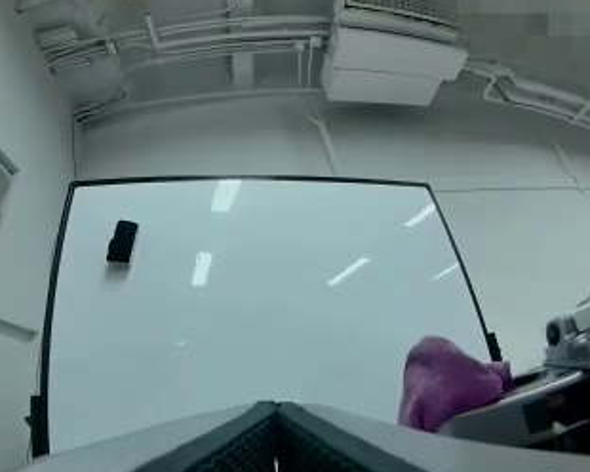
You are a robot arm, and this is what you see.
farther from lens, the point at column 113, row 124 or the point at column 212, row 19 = the point at column 113, row 124
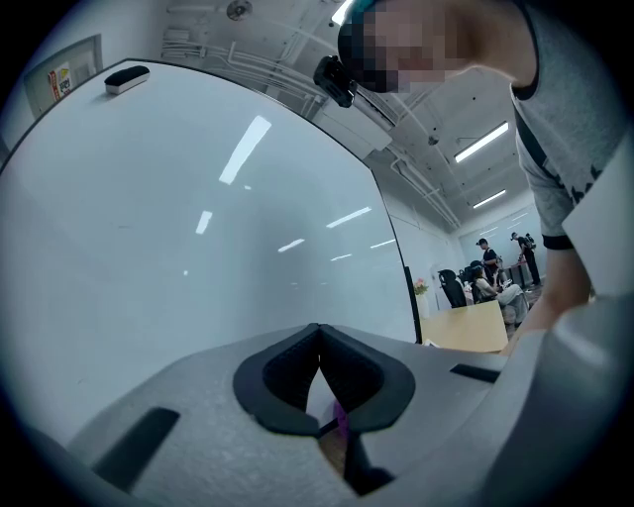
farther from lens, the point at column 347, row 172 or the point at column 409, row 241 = the point at column 409, row 241
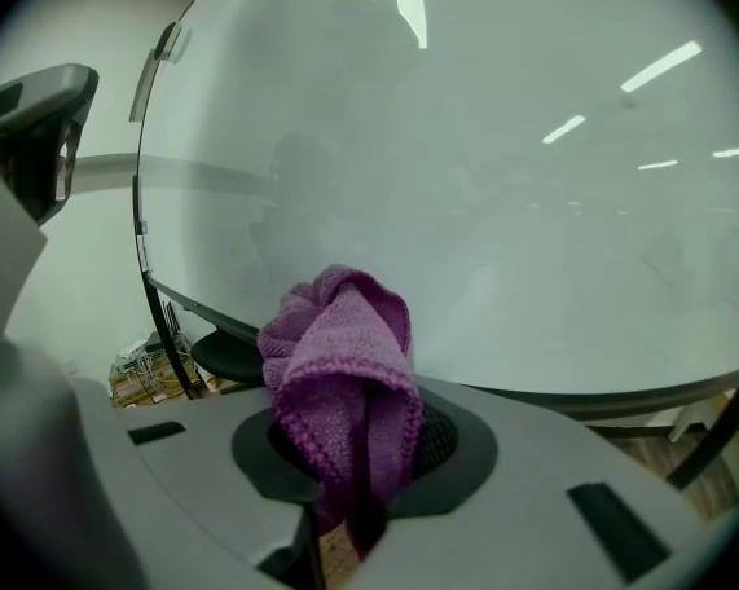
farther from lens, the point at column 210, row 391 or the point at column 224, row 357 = the point at column 210, row 391
